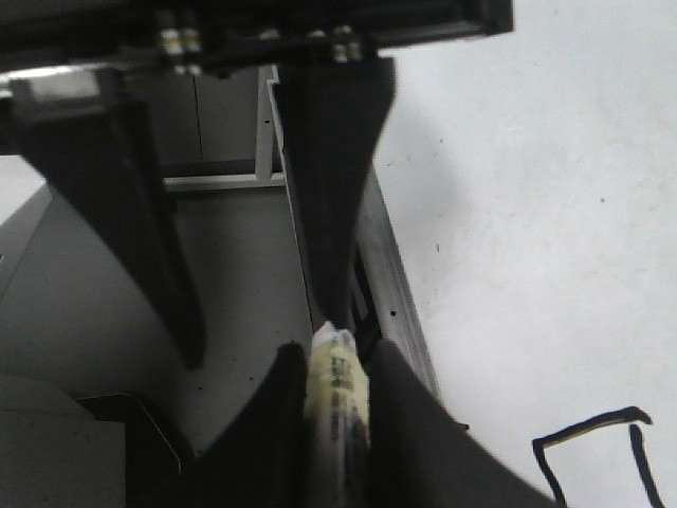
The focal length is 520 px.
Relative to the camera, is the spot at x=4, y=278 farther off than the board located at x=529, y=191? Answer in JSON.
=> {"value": true}
